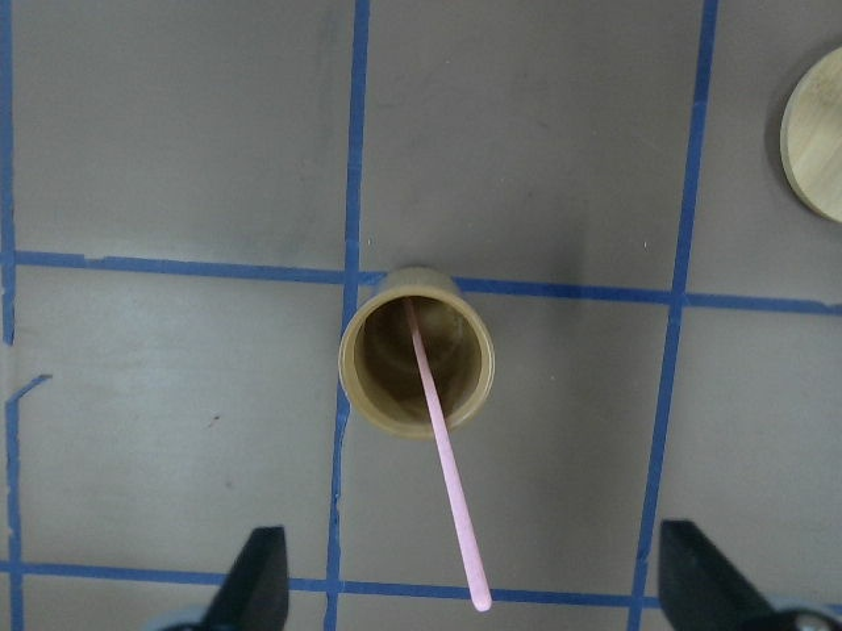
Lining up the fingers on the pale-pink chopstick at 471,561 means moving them 0.3 inches right and 1.8 inches down.
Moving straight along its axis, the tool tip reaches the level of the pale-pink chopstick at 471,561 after 2.8 inches.
